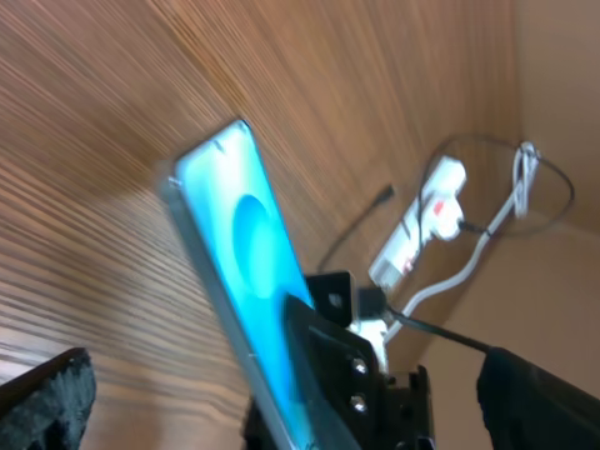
> depth from camera for the spot at (586, 178)
I need it in cm.
73.7
> depth from camera for the spot at (421, 381)
I need it in cm.
21.8
> depth from camera for the spot at (515, 420)
I need it in cm.
8.2
> depth from camera for the spot at (576, 198)
I need it in cm.
79.9
> depth from camera for the spot at (44, 276)
I need it in cm.
26.6
